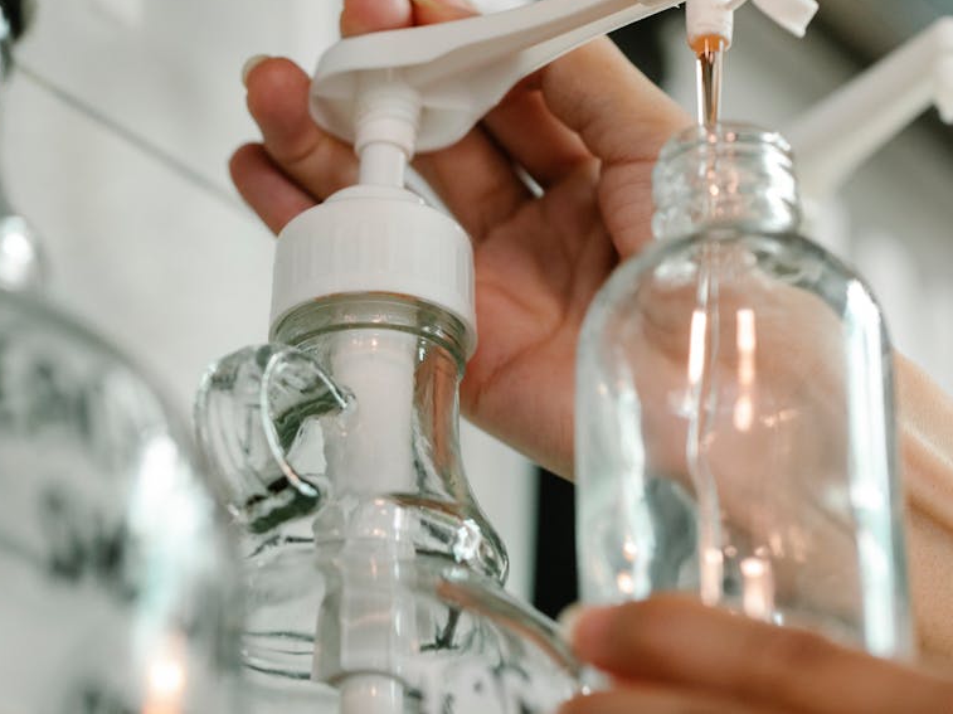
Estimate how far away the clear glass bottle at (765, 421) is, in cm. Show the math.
Edges: (725, 124), (745, 615)
True span ≈ 9.3 cm
Span in pixels = √((745 - 725)² + (615 - 124)²) = 491 px
Focal length ≈ 3260 px
Depth = focal length × true span / span in pixels = 3260 × 9.3 / 491 = 61.7 cm
